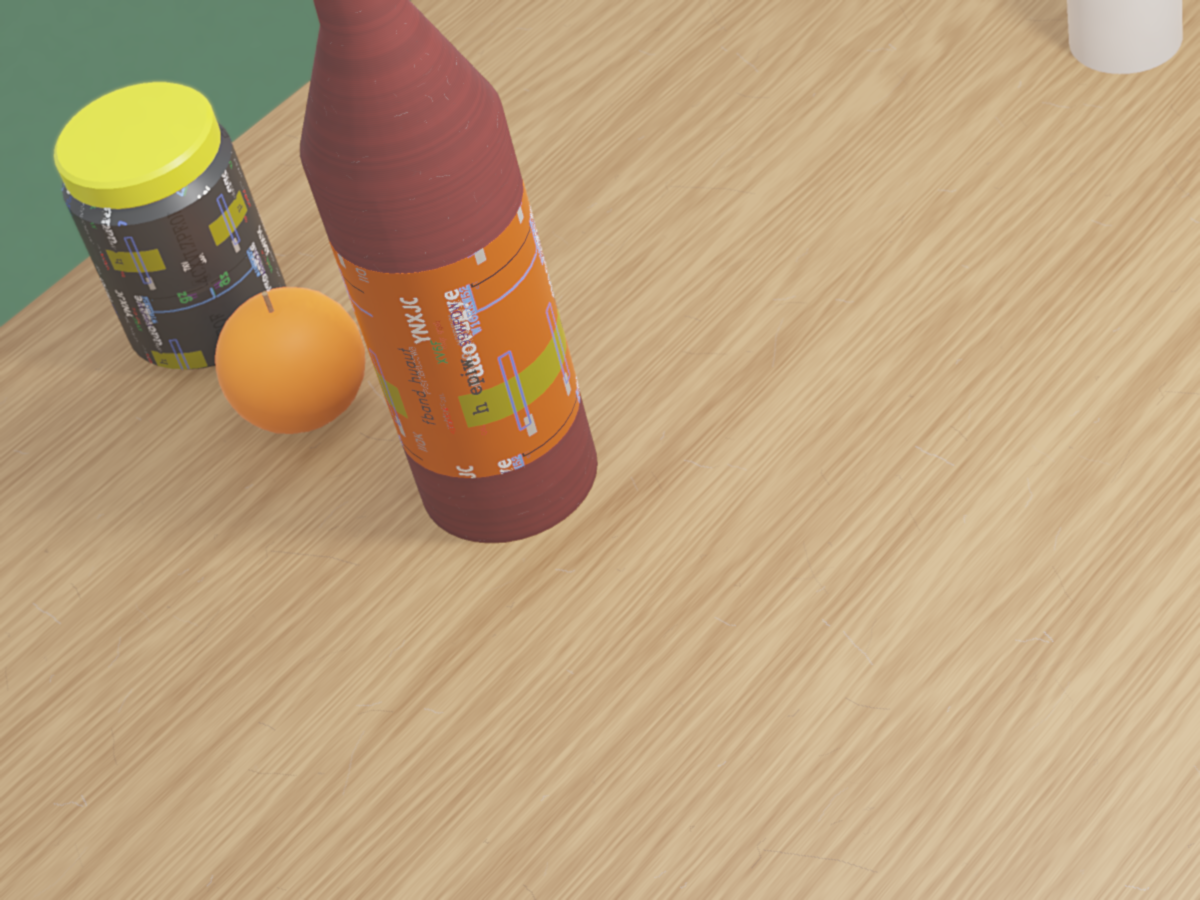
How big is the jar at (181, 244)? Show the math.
True size ≈ 11.5 cm
Endpoints: (112, 92), (221, 331)
Size in the image = √((221 - 112)² + (331 - 92)²) = 263 px
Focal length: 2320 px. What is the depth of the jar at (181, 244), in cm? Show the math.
Distance from the camera = focal length · true size / size in the image = 2320 · 11.5 / 263 = 101.4 cm
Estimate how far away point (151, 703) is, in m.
0.922
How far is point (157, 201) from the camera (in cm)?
98.6
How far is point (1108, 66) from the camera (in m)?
1.078
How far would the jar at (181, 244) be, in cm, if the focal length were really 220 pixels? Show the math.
Distance from the camera = focal length · true size / size in the image = 220 · 11.5 / 263 = 9.6 cm
